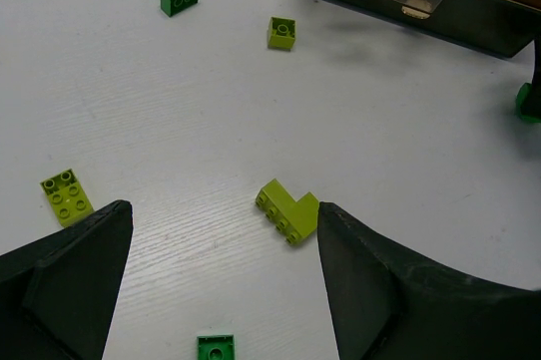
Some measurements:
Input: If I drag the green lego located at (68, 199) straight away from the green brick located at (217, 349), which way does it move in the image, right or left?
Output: left
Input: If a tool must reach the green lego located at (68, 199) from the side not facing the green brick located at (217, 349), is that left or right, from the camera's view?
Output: left
